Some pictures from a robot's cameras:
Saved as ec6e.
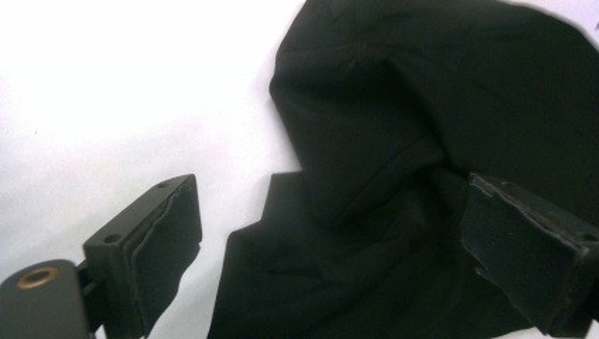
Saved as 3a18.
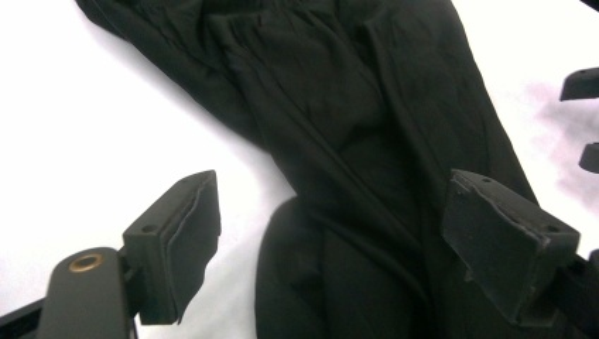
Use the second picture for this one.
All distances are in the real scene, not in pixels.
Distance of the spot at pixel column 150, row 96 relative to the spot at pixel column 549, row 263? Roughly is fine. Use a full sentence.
Measured point to point, the spot at pixel column 549, row 263 and the spot at pixel column 150, row 96 are 19 cm apart.
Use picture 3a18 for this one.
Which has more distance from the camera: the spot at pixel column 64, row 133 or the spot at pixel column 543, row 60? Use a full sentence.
In terms of distance to the camera, between the spot at pixel column 543, row 60 and the spot at pixel column 64, row 133 the larger belongs to the spot at pixel column 543, row 60.
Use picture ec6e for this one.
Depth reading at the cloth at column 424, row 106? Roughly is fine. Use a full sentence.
The distance between the camera and the cloth at column 424, row 106 comes out to 18 cm.
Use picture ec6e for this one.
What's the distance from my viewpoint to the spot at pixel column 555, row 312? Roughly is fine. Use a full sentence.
The range from the camera to the spot at pixel column 555, row 312 is 6 cm.
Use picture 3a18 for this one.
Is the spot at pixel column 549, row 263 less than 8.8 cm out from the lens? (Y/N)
Y
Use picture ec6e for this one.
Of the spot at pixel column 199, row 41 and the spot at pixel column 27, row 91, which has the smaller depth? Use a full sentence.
Of the spot at pixel column 27, row 91 and the spot at pixel column 199, row 41, the one nearer the lens is the spot at pixel column 27, row 91.
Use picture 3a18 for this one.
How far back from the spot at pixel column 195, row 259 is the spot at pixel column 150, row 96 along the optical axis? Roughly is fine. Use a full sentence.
The extra depth of the spot at pixel column 150, row 96 over the spot at pixel column 195, row 259 is 10 cm.
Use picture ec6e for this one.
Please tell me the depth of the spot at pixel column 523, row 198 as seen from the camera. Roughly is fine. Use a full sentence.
In camera coordinates, the spot at pixel column 523, row 198 has a depth of 7 cm.
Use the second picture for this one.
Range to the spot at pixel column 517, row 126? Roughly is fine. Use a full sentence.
The image puts the spot at pixel column 517, row 126 at a depth of 24 cm.
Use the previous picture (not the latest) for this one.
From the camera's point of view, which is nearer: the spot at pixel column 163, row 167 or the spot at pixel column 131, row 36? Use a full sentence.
Of the spot at pixel column 131, row 36 and the spot at pixel column 163, row 167, the one nearer the lens is the spot at pixel column 163, row 167.
